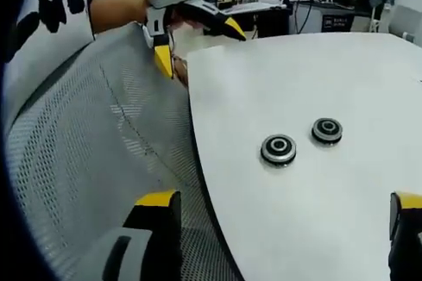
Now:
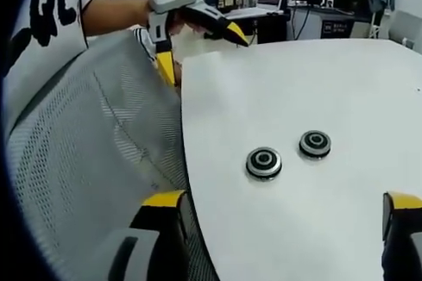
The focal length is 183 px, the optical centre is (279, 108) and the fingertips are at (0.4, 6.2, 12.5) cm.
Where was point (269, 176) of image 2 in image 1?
[283, 162]
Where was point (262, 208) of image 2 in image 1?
[279, 194]
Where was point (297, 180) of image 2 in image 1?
[311, 167]
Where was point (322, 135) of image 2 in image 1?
[333, 122]
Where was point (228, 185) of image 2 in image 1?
[243, 172]
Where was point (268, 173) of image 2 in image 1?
[283, 160]
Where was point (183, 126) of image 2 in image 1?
[192, 117]
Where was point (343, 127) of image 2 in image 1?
[351, 115]
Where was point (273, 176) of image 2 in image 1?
[288, 162]
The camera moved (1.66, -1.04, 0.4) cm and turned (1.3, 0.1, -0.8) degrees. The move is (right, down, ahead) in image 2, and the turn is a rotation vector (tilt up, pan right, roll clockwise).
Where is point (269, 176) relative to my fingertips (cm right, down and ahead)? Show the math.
In image 1: (283, 162)
Lens distortion: too large to triangulate
Estimated depth ≈ 19.9 cm
Right of the camera ≈ -1.2 cm
Down from the camera ≈ 7.7 cm
Offset = (right, down, depth) − fingertips = (-1.2, 7.7, 19.9) − (0.4, 6.2, 12.5) = (-1.6, 1.5, 7.4) cm
Between the fingers? no
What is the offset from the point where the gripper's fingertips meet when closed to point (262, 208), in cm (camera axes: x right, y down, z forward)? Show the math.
In image 1: (279, 194)
Lens distortion: too large to triangulate
Estimated depth ≈ 17.8 cm
Right of the camera ≈ -1.9 cm
Down from the camera ≈ 10.8 cm
Offset = (right, down, depth) − fingertips = (-1.9, 10.8, 17.8) − (0.4, 6.2, 12.5) = (-2.3, 4.6, 5.3) cm
Between the fingers? no
